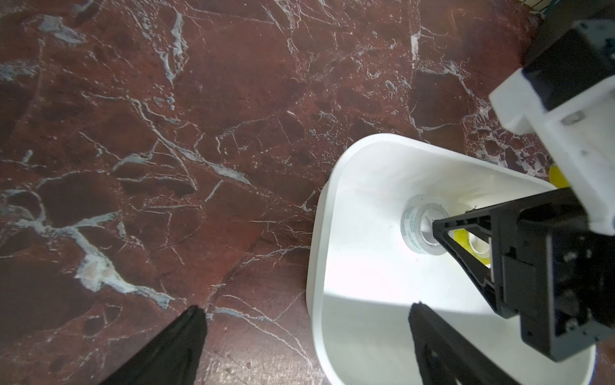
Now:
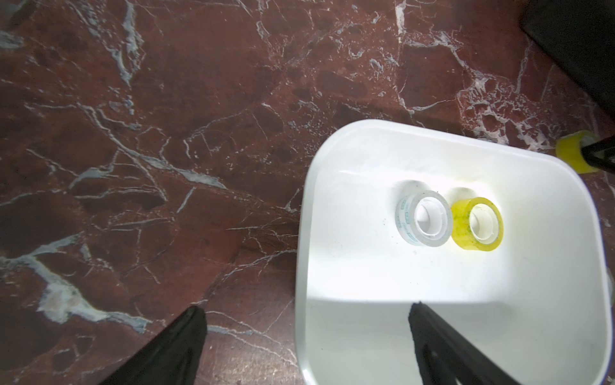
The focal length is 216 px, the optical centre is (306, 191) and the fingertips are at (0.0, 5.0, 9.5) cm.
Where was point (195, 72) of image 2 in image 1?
[230, 78]
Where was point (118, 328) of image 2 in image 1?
[144, 301]
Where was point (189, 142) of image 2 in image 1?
[220, 140]
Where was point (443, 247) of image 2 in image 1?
[443, 257]
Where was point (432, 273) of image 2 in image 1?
[432, 281]
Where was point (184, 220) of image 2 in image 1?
[211, 209]
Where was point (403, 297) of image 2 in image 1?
[405, 301]
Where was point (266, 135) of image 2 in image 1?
[288, 140]
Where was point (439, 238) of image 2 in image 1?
[440, 247]
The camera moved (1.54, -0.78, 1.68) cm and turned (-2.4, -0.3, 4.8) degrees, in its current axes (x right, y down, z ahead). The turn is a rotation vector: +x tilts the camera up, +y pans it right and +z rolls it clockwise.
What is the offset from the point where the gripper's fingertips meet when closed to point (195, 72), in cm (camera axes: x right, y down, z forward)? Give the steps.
Same point in image 1: (230, 78)
Lens distortion: small
Corrected for the turn = (230, 78) rotated by (2.4, 0.3, -4.8) degrees = (220, 73)
Parallax in x = 220 - 195 = 25 px
Pixels from centre = 220 - 306 = -86 px
Depth = (focal length · move right - pixels from centre · move ahead) / parallax = (216 · 1.54 - (-86) · 1.68) / 25 = (332.64 - (-144.48)) / 25 = 477.12 / 25 = 19.1 cm
Right of the camera ≈ -9.8 cm
Down from the camera ≈ -9.8 cm
From the fingertips = (right, down, depth) - fingertips = (-9.8, -9.8, 19.1) - (0.0, 5.0, 9.5) = (-9.8, -14.8, 9.6) cm
Between the fingers? no
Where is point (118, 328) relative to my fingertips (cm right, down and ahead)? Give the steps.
Same point in image 1: (144, 301)
Lens distortion: small
Corrected for the turn = (144, 301) rotated by (2.4, 0.3, -4.8) degrees = (158, 302)
Parallax in x = 158 - 118 = 40 px
Pixels from centre = 158 - 306 = -148 px
Depth = (focal length · move right - pixels from centre · move ahead) / parallax = (216 · 1.54 - (-148) · 1.68) / 40 = (332.64 - (-248.64)) / 40 = 581.28 / 40 = 14.5 cm
Right of the camera ≈ -12.6 cm
Down from the camera ≈ 8.6 cm
From the fingertips = (right, down, depth) - fingertips = (-12.6, 8.6, 14.5) - (0.0, 5.0, 9.5) = (-12.6, 3.6, 5.0) cm
Between the fingers? no
